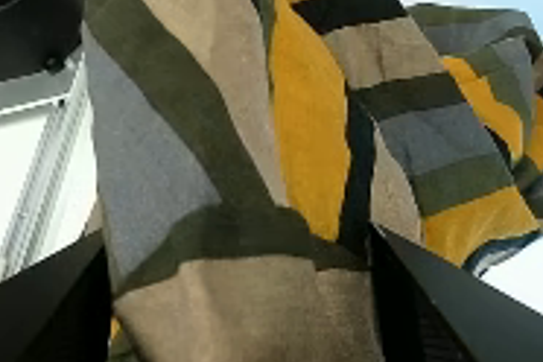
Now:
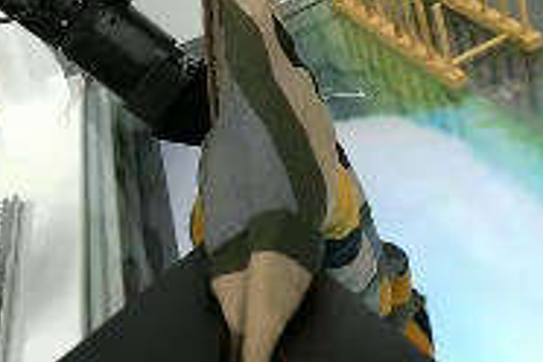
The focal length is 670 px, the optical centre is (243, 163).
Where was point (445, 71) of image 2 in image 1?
out of view
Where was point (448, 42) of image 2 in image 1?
out of view
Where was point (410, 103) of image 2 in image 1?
out of view
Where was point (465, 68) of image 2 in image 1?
out of view
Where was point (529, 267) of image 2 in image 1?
out of view
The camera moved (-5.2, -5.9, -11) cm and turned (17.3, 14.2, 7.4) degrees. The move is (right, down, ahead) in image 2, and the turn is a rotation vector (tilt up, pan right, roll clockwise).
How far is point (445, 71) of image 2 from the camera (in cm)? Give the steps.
Match in image 1: out of view, so can't triangulate
Depth ≈ 80.8 cm
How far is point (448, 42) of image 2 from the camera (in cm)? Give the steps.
Match in image 1: out of view, so can't triangulate
Depth ≈ 85.7 cm
